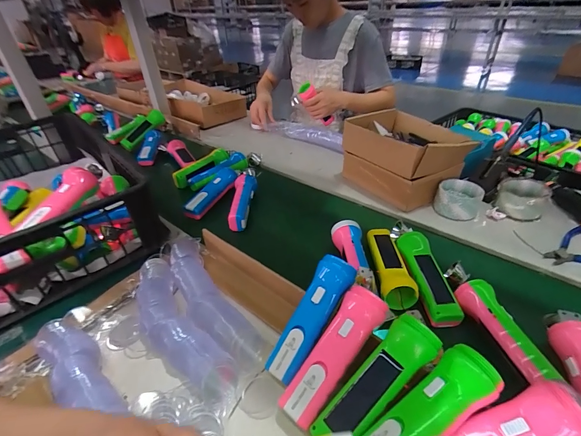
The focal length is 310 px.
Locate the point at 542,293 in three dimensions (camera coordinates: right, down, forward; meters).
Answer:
(0.402, 0.121, 0.492)

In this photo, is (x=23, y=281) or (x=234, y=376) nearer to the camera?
(x=234, y=376)

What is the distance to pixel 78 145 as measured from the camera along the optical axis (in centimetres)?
87.8

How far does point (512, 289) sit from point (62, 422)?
1.999 feet

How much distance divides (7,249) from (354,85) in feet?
3.416

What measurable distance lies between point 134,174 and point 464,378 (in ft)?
1.907

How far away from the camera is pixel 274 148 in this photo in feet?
3.256

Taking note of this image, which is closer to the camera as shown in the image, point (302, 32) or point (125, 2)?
point (125, 2)

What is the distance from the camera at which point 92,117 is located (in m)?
1.228

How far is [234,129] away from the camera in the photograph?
1129mm

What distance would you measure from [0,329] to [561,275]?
87.4 centimetres

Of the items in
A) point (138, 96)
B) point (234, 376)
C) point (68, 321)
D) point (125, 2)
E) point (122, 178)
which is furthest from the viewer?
point (138, 96)

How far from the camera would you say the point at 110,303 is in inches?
18.56

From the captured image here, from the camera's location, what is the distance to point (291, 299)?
1.449 feet

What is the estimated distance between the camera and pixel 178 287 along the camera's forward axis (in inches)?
19.58

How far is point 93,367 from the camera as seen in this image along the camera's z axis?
0.388 meters

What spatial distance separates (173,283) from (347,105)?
84.5 cm

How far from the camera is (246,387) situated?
1.218ft

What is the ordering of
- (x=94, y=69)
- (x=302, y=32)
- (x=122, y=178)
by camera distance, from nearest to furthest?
(x=122, y=178) → (x=302, y=32) → (x=94, y=69)

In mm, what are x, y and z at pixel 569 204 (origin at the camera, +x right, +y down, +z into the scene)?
(567, -28, 630)

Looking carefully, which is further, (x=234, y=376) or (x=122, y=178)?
(x=122, y=178)

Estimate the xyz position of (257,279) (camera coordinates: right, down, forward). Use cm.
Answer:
(-5.2, 9.6, 48.4)

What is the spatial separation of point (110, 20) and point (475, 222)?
2.352m
